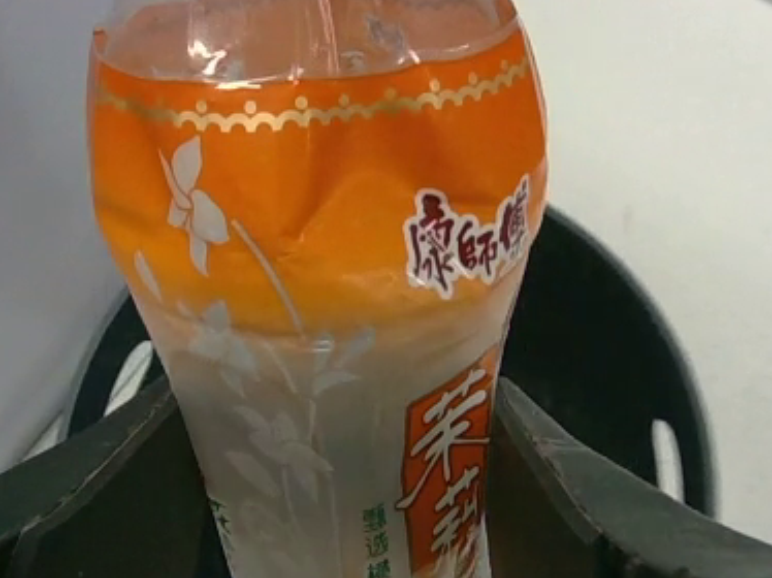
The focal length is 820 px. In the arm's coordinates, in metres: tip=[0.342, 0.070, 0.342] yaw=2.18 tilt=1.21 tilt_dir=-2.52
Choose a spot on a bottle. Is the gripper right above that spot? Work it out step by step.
Bottle: pixel (337, 314)
Where the gripper would land: (344, 393)
Offset right in the image: about 0.004 m
Offset up in the image: about -0.003 m
Image right, in the arm's axes = (cos(yaw), sin(yaw)) = (cos(2.18), sin(2.18)) = (-0.572, 0.820)
Image up, in the arm's axes = (-sin(yaw), cos(yaw)) = (-0.820, -0.572)
Move = offset right * image right + offset up * image up = 0.004 * (-0.572, 0.820) + (-0.003) * (-0.820, -0.572) = (0.000, 0.005) m
Goal = tip + move = (0.342, 0.070) + (0.000, 0.005) = (0.342, 0.075) m
Distance to move = sqrt(0.000^2 + 0.005^2) = 0.005 m
Lined up (within 0.02 m)? 0.005 < 0.02, so yes
